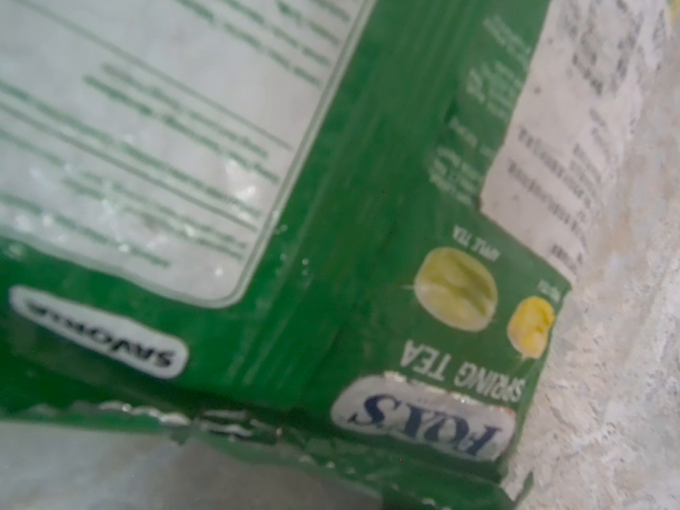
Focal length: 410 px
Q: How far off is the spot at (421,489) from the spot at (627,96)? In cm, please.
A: Approximately 8.3 cm
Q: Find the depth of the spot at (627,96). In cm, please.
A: Approximately 7.7 cm
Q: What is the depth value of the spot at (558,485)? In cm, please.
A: Approximately 10.7 cm
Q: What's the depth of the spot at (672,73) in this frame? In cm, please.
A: Approximately 11.7 cm
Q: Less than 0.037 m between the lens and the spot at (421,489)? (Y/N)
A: N
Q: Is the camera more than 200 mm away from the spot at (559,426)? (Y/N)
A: N
